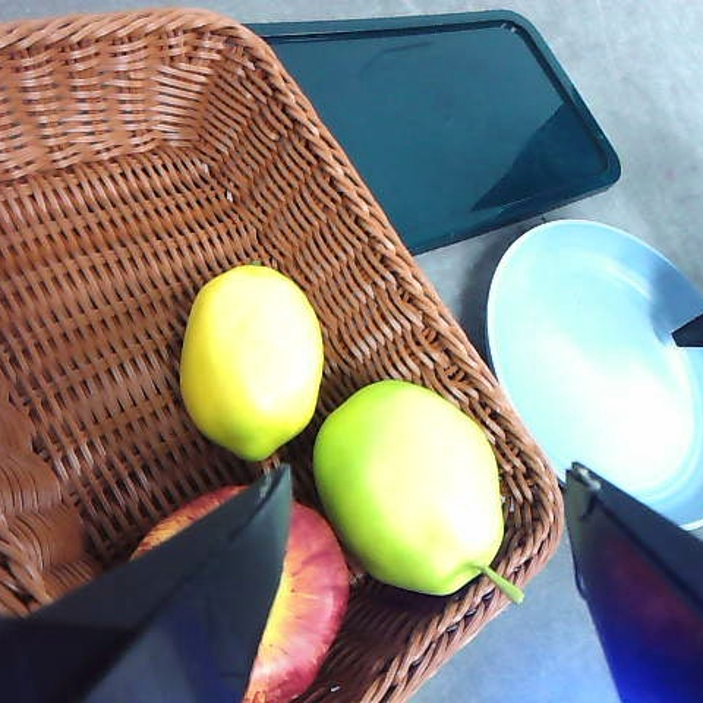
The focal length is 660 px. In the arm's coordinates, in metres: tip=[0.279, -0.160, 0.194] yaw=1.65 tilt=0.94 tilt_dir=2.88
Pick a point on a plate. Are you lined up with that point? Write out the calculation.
Plate: at (618, 368)
Spot straight below the gripper: (246, 627)
Offset right in the picture ≈ 0.216 m
Offset up in the picture ≈ 0.165 m
Picture right, in the arm's axes = (cos(yaw), sin(yaw)) = (cos(1.65), sin(1.65)) = (-0.079, 0.997)
Picture up, in the arm's axes = (-sin(yaw), cos(yaw)) = (-0.997, -0.079)
Move = offset right · picture right + offset up · picture up = 0.216 · (-0.079, 0.997) + 0.165 · (-0.997, -0.079) = (-0.182, 0.202) m
Goal = tip + move = (0.279, -0.160) + (-0.182, 0.202) = (0.097, 0.042) m
Distance to move = √((-0.182)² + 0.202²) = 0.272 m
Lined up (within 0.02 m)? 0.272 ≥ 0.02, so no
